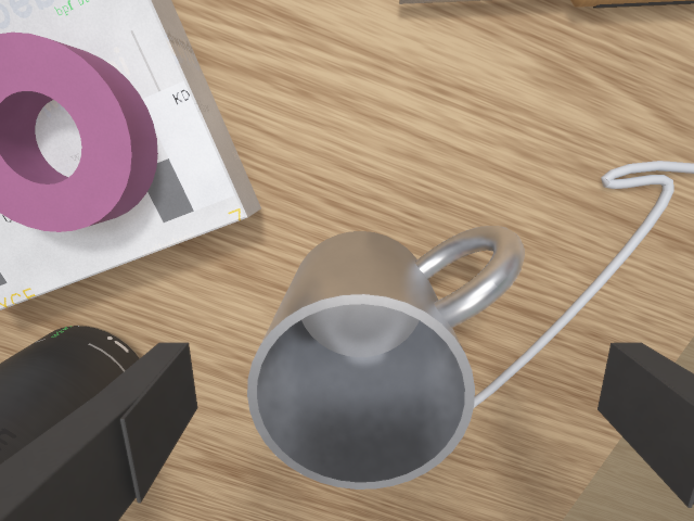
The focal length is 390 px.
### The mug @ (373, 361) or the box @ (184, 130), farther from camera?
mug

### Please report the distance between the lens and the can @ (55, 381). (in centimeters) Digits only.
16.6

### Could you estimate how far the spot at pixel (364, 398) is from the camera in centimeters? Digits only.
17.2

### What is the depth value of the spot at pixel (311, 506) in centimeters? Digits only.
24.2

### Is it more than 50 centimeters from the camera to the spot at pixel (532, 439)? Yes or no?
no

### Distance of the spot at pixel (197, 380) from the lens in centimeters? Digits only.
21.8

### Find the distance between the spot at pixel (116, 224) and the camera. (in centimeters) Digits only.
16.7

